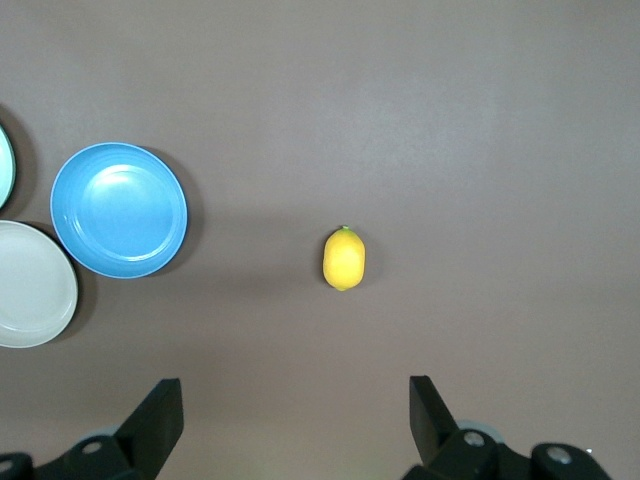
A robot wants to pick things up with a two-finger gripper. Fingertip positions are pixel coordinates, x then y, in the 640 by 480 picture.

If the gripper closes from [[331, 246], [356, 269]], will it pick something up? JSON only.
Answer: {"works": false, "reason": "too_narrow"}

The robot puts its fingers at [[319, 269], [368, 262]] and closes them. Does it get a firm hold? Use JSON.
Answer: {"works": true}

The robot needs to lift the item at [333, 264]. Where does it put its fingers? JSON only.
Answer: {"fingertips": [[317, 258], [370, 258]]}

